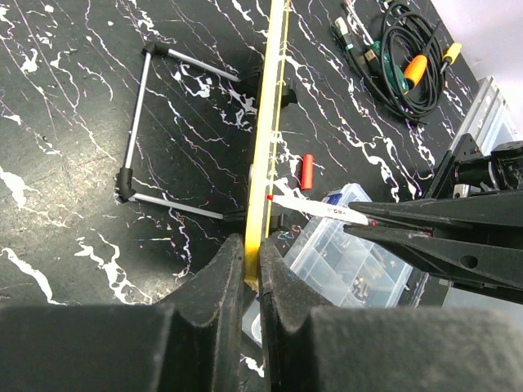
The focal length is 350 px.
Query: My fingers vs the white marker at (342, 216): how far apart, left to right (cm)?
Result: 6.2 cm to the right.
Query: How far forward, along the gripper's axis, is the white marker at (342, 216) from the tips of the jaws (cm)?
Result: About 6.5 cm, forward only.
